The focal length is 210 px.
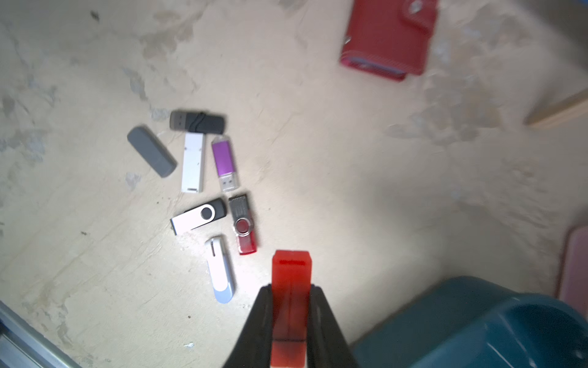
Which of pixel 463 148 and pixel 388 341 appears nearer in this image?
pixel 388 341

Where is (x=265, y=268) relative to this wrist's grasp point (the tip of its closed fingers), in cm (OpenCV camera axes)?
(-2.7, 3.2, 11.9)

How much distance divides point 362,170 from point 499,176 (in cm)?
14.1

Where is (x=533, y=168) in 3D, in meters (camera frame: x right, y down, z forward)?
(0.249, -0.013, 0.211)

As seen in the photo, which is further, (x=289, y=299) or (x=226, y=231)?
(x=226, y=231)

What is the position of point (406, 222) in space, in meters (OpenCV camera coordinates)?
(0.119, 0.038, 0.212)

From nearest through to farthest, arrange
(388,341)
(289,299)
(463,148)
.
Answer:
1. (289,299)
2. (388,341)
3. (463,148)

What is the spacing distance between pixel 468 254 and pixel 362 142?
0.15 m

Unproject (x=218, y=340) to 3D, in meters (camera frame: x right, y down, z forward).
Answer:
(-0.074, 0.152, 0.213)

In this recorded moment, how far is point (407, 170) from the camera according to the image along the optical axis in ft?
0.70

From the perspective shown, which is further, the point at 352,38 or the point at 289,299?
the point at 352,38

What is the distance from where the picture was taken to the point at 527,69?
8.43 inches

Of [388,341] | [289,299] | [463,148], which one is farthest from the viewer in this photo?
[463,148]

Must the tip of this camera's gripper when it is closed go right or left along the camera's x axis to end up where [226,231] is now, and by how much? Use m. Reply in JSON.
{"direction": "left", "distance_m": 0.068}

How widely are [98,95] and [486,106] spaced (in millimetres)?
410

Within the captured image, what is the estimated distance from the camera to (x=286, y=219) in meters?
0.21

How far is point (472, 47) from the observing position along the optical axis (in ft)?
0.71

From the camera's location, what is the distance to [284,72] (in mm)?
220

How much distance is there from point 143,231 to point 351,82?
26.3 centimetres

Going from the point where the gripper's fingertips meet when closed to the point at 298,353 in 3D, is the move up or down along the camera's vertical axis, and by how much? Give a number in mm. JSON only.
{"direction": "down", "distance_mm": 18}

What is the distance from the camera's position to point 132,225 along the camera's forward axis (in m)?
0.22

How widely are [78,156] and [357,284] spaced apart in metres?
0.32

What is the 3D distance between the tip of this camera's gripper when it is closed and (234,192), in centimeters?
14.1

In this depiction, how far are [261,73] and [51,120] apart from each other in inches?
9.05

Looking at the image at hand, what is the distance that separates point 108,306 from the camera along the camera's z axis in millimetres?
214

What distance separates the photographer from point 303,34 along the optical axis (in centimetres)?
22.1

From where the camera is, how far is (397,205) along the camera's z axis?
213 mm
